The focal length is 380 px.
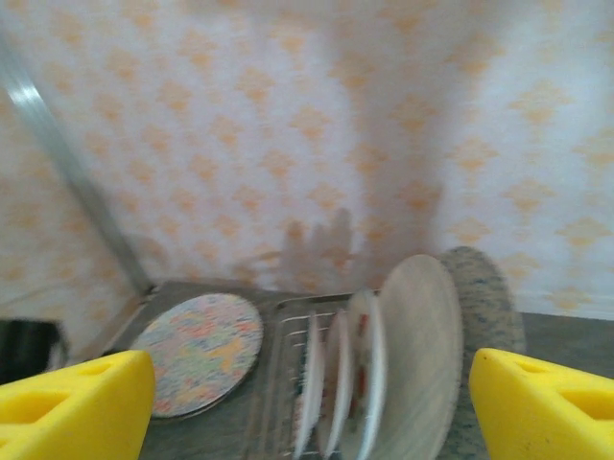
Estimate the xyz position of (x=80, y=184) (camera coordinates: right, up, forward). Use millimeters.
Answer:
(-460, 84, 741)

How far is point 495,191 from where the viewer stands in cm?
50.6

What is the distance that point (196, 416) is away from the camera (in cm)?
57.7

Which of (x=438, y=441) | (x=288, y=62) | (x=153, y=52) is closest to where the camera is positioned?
(x=438, y=441)

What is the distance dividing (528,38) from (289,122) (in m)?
0.305

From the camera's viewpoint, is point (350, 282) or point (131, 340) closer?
point (350, 282)

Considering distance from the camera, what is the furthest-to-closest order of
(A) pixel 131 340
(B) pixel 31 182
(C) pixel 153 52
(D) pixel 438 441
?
(A) pixel 131 340 > (B) pixel 31 182 > (C) pixel 153 52 > (D) pixel 438 441

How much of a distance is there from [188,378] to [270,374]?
0.438 ft

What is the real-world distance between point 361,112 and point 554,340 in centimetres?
44.3

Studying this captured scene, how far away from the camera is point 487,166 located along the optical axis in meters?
0.490

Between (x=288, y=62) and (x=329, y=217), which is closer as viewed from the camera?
(x=288, y=62)

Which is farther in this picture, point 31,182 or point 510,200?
point 31,182

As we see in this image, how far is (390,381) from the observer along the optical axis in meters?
0.447

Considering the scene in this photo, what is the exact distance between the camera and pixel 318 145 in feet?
1.804

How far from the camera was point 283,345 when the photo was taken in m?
0.654

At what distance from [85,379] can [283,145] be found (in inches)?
20.40

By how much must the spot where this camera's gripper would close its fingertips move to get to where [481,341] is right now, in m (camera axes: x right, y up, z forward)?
(0.170, -0.080, 0.281)

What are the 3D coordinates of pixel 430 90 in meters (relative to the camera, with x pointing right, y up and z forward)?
(0.146, 0.167, 0.456)

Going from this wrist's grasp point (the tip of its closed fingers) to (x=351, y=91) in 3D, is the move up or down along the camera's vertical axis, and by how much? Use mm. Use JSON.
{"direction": "up", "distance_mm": 212}

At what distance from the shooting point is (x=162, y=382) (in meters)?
0.611

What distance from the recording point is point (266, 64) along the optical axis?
0.502 m

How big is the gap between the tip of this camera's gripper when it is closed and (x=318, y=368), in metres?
0.348

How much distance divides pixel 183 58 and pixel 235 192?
223 millimetres

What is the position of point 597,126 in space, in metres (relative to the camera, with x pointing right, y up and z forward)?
(0.326, 0.115, 0.422)

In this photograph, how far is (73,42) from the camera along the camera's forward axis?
575 millimetres

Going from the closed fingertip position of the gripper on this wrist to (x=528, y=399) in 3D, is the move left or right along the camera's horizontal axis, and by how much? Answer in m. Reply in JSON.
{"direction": "right", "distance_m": 0.041}

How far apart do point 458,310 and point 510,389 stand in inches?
11.60
